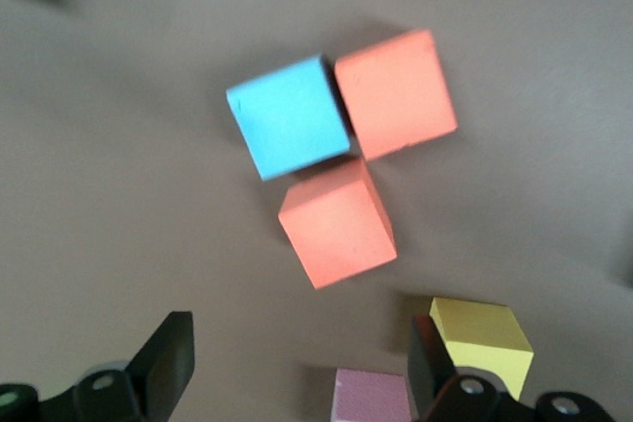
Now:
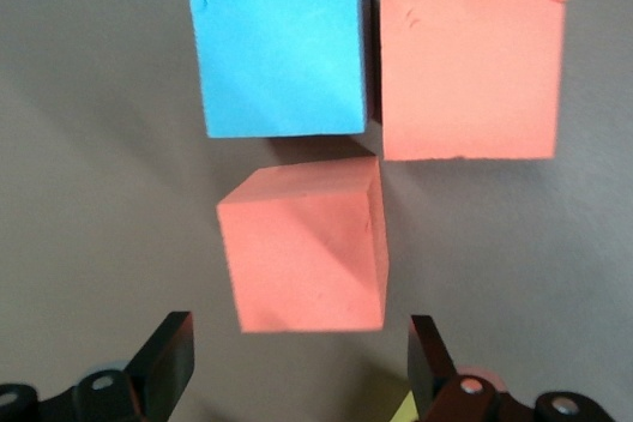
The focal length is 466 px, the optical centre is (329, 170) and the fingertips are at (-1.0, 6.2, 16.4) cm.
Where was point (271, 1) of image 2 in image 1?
[277, 92]
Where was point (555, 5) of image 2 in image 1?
[430, 50]
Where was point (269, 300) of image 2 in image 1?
[324, 263]
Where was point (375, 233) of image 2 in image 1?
[375, 204]
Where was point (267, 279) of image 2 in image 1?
[320, 251]
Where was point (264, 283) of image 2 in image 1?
[318, 254]
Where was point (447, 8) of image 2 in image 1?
[373, 69]
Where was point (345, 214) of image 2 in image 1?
[354, 199]
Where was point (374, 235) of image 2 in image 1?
[375, 206]
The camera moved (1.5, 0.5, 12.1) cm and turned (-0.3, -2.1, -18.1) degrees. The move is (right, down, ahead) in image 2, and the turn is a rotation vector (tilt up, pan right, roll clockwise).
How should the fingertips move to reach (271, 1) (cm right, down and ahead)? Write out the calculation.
Same point in image 1: (277, 92)
Lens distortion: small
Without the rotation = (277, 92) rotated by (0.3, 2.1, 18.1) degrees = (321, 80)
Shift in y = 80 - 1 = 79 px
Pixels from centre = 80 - 170 = -90 px
Depth = (focal length * move down - pixels from centre * move ahead) / shift = (466 * 0.5 - (-90) * 12.1) / 79 = (233 - (-1089)) / 79 = 1322 / 79 = 16.7 cm
Right of the camera = (x - centre x) * depth / focal length = (271 - 329) * 16.7 / 466 = -2.1 cm
Down from the camera = (y - centre y) * depth / focal length = (1 - 170) * 16.7 / 466 = -6.1 cm
From the fingertips = (right, down, depth) - fingertips = (-2.1, -6.1, 16.7) - (-1.0, 6.2, 16.4) = (-1.1, -12.3, 0.3) cm
Between the fingers? no
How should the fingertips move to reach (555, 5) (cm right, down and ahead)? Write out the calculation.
Same point in image 1: (430, 50)
Lens distortion: small
Without the rotation = (430, 50) rotated by (0.3, 2.1, 18.1) degrees = (481, 87)
Shift in y = 87 - 5 = 82 px
Pixels from centre = 87 - 170 = -83 px
Depth = (focal length * move down - pixels from centre * move ahead) / shift = (466 * 0.5 - (-83) * 12.1) / 82 = (233 - (-1004.3)) / 82 = 1237.3 / 82 = 15.1 cm
Right of the camera = (x - centre x) * depth / focal length = (555 - 329) * 15.1 / 466 = 7.3 cm
Down from the camera = (y - centre y) * depth / focal length = (5 - 170) * 15.1 / 466 = -5.3 cm
From the fingertips = (right, down, depth) - fingertips = (7.3, -5.3, 15.1) - (-1.0, 6.2, 16.4) = (8.3, -11.5, -1.3) cm
Between the fingers? no
